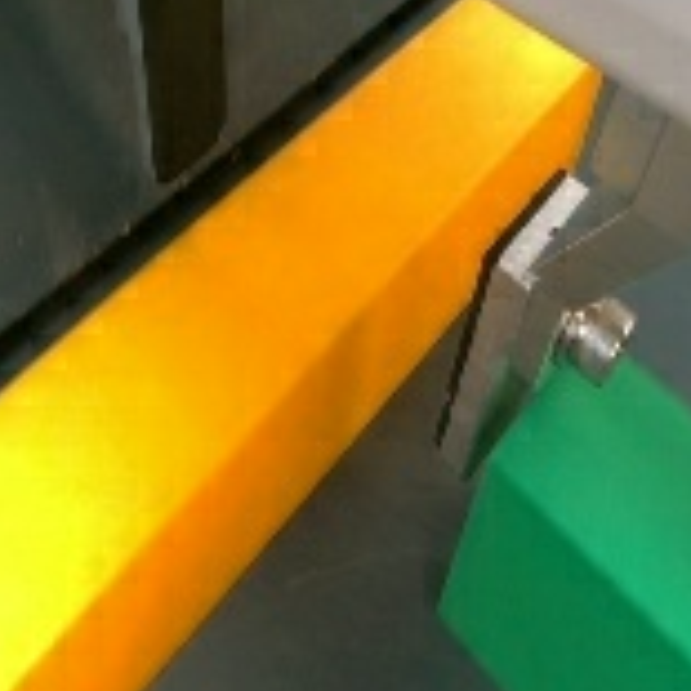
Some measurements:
relative depth point x=2, y=60 wrt point x=113, y=644: 0.05 m
point x=113, y=167 camera distance: 0.18 m
viewer distance to point x=131, y=6: 0.13 m
point x=122, y=73 depth value: 0.18 m
